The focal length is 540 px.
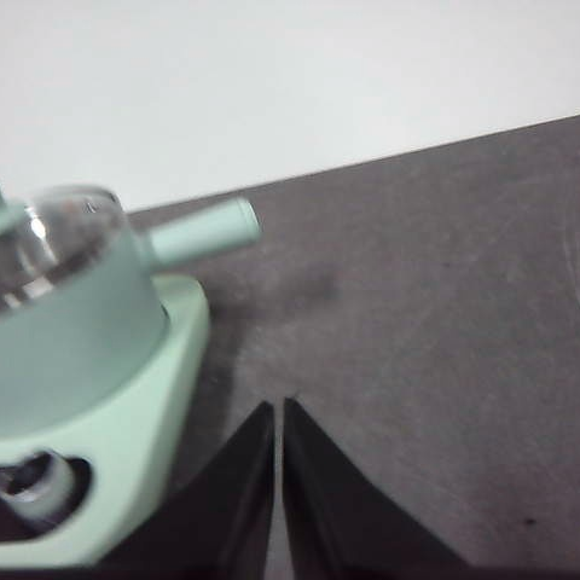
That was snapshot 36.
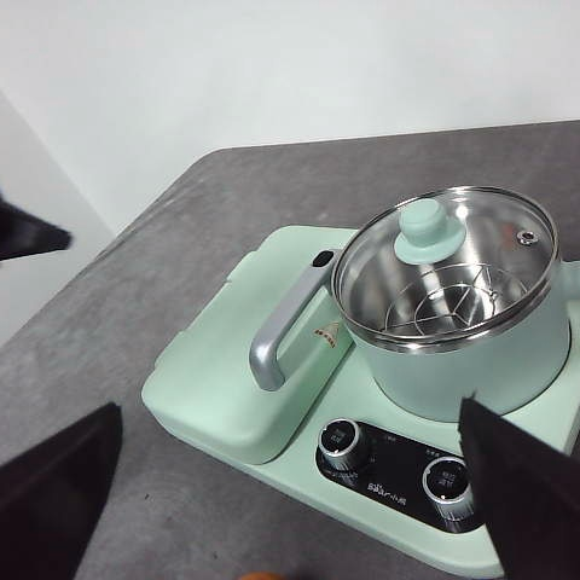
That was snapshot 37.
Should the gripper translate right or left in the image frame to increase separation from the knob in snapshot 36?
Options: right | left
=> right
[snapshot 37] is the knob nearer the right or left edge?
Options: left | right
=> right
